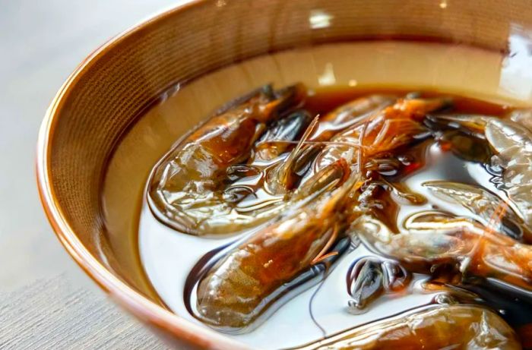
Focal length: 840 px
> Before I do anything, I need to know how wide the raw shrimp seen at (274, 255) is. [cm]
2.1 cm
